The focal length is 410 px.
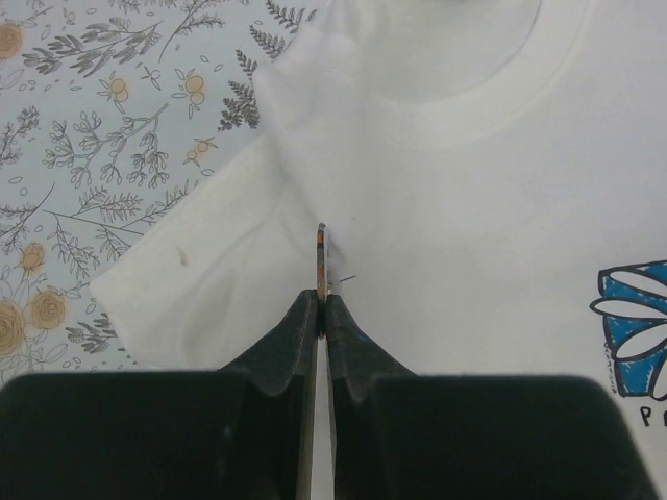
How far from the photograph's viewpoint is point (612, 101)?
0.219 m

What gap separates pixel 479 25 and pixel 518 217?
0.375 feet

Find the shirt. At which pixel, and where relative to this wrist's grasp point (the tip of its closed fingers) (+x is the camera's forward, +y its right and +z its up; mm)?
(469, 208), offset (81, 83, 43)

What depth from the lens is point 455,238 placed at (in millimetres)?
231

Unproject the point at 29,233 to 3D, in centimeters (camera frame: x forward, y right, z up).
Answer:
(28.5, -20.9, 1.4)

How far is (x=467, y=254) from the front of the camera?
23.0 cm

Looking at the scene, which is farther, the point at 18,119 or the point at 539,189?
the point at 18,119

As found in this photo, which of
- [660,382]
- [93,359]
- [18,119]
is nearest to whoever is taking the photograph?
[660,382]

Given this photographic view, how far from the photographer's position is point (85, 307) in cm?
27.3

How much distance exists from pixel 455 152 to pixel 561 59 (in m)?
0.076

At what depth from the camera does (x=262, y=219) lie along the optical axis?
23.6cm

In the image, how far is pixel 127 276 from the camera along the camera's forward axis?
0.243 m

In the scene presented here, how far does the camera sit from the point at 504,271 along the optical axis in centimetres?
22.5

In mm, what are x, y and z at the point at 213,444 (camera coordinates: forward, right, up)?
(35, -10, -16)

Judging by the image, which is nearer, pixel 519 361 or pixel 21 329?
pixel 519 361

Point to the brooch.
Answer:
(321, 259)

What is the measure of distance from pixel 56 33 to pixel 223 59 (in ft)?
0.438

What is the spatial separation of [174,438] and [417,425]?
0.067 feet

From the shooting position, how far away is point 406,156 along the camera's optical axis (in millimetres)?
239
